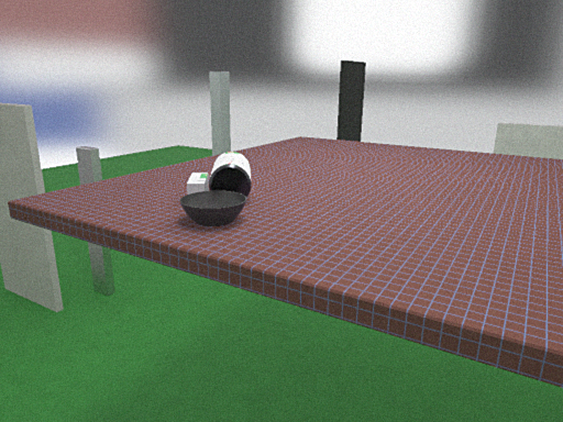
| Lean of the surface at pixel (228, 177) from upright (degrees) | 0° |
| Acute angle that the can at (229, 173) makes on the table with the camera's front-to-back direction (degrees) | 5° |
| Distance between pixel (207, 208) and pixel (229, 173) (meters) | 0.121 m |
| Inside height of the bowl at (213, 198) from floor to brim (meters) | 0.028 m |
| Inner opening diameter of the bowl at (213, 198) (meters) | 0.090 m |
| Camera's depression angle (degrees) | 17° |
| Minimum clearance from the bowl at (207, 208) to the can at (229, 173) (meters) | 0.025 m |
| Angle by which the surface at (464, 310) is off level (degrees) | 0° |
